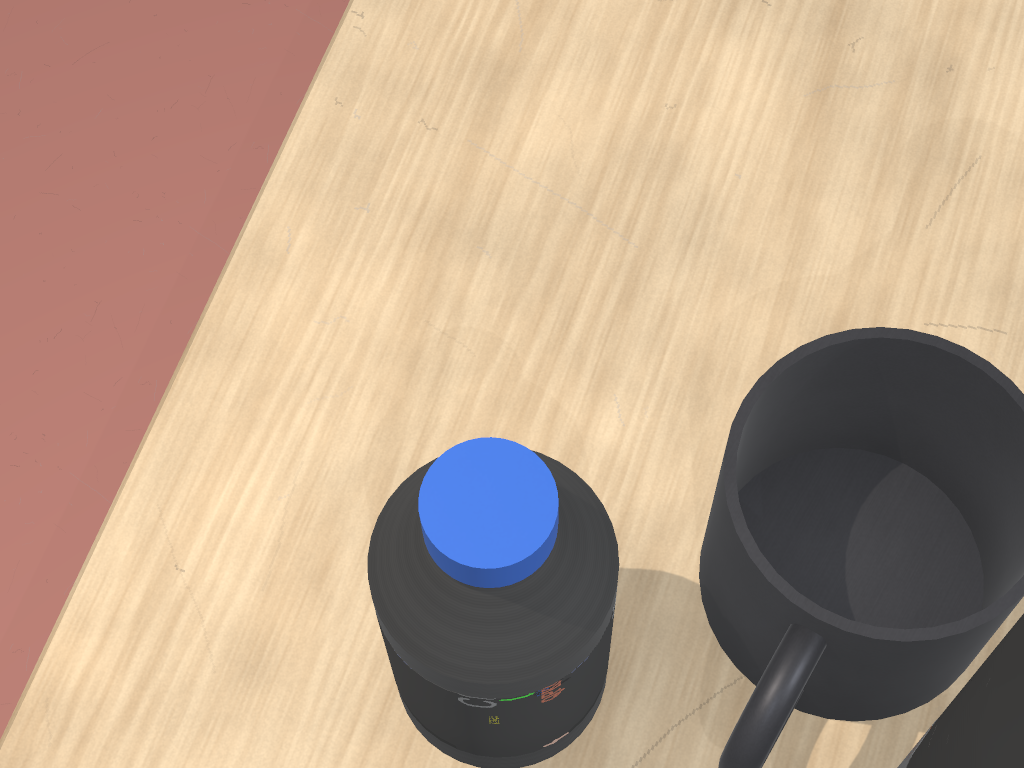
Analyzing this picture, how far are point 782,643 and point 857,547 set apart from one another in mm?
83

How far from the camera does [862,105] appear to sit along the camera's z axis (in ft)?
1.871

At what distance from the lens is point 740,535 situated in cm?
42.9

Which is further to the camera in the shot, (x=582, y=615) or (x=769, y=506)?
(x=769, y=506)

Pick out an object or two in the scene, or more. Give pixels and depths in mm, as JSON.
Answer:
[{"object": "bottle", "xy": [496, 601], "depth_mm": 391}]

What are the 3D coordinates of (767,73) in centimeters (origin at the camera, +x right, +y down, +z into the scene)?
(8.2, -10.0, 57.6)

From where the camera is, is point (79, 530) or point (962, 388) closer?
point (962, 388)

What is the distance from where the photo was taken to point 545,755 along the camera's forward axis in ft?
1.574

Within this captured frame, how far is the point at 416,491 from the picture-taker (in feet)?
1.348

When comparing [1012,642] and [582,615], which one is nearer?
[1012,642]

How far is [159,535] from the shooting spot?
0.513m

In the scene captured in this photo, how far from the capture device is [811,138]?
56.5cm

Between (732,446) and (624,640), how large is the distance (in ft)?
0.278

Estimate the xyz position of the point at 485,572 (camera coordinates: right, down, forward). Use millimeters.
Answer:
(-6, 40, 377)

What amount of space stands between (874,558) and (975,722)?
24.6cm

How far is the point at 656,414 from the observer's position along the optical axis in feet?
1.727

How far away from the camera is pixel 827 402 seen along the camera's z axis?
48.5cm

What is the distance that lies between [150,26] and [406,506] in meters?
1.117
